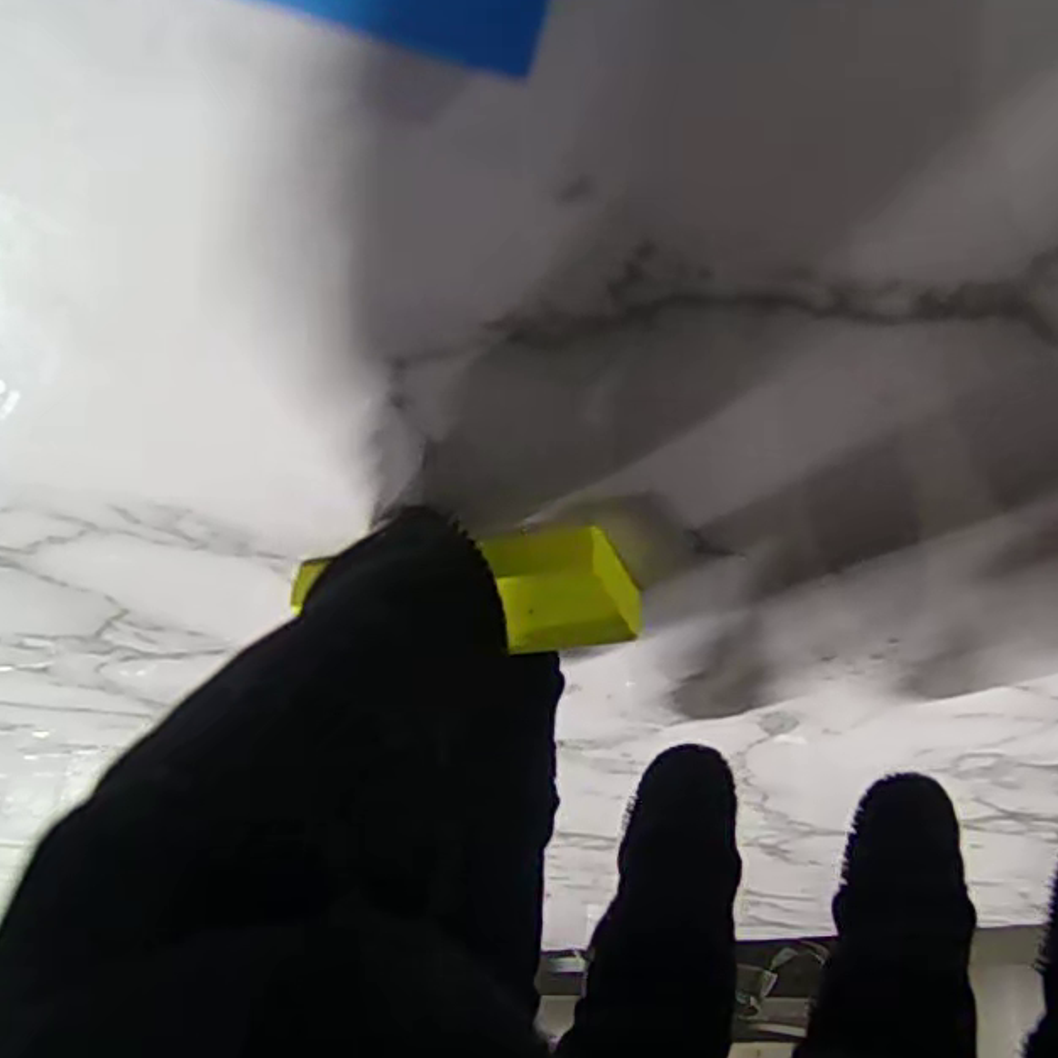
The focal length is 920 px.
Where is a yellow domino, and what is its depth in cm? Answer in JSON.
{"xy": [572, 602], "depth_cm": 11.3}
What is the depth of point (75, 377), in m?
0.092
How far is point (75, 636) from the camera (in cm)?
15.8
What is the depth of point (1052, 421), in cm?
9.3
